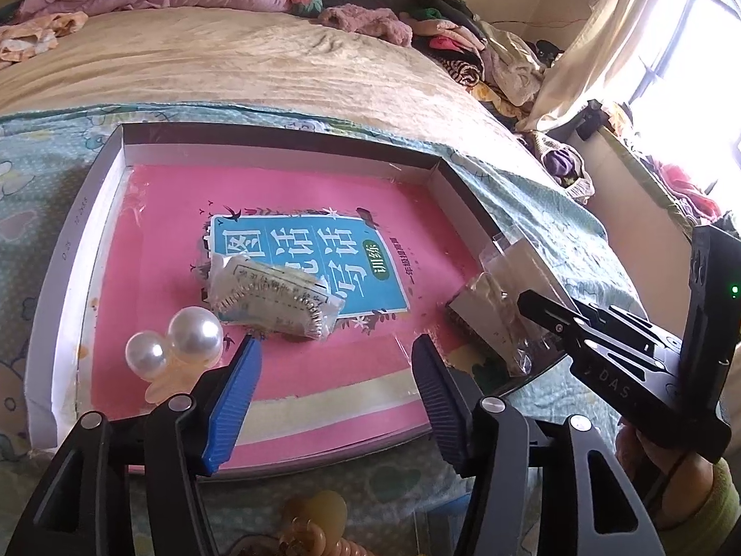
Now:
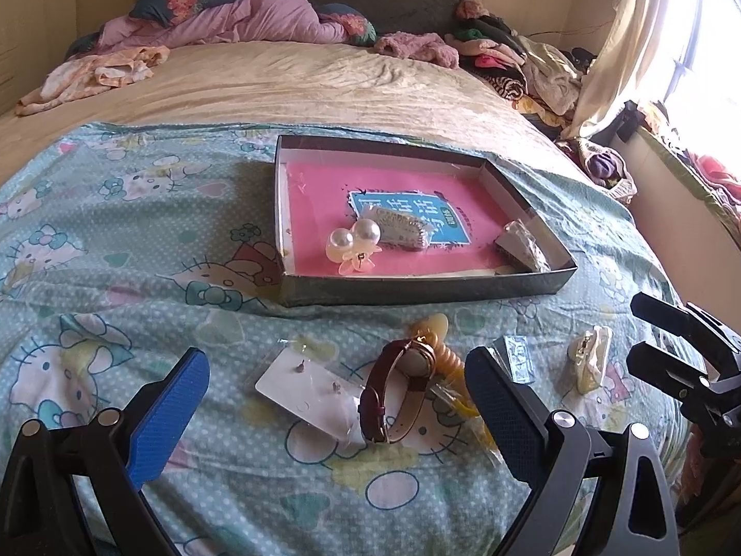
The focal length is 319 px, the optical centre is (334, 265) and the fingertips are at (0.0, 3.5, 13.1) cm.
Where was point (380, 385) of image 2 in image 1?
out of view
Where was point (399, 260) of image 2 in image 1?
[275, 365]
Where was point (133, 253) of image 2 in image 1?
out of view
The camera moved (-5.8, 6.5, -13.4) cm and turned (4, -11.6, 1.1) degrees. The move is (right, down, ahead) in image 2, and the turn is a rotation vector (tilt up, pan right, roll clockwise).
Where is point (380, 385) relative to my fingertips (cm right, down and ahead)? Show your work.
In image 1: out of view, so can't triangulate
Depth: about 17.7 cm
Right of the camera: about 2.7 cm
Down from the camera: about 7.1 cm
From the fingertips = (right, down, depth) - fingertips = (2.7, 7.1, 17.7) - (0.0, 3.5, 13.1) = (2.7, 3.6, 4.6) cm
Between the fingers? no
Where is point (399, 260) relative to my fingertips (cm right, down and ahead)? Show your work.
In image 1: (275, 365)
Lens distortion: small
Without the rotation = (275, 365) rotated by (-4, 11.6, -1.1) degrees = (342, 389)
Parallax in y = 389 - 260 = 129 px
Pixels from centre = 389 - 265 = 124 px
Depth = (focal length * move down - pixels from centre * move ahead) / parallax = (319 * 6.5 - 124 * (-13.4)) / 129 = (2073.5 - (-1661.6)) / 129 = 3735.1 / 129 = 29.0 cm
Right of the camera = (x - centre x) * depth / focal length = (399 - 334) * 29.0 / 319 = 5.9 cm
Down from the camera = (y - centre y) * depth / focal length = (260 - 265) * 29.0 / 319 = -0.5 cm
From the fingertips = (right, down, depth) - fingertips = (5.9, -0.5, 29.0) - (0.0, 3.5, 13.1) = (5.9, -4.0, 15.9) cm
Between the fingers? no
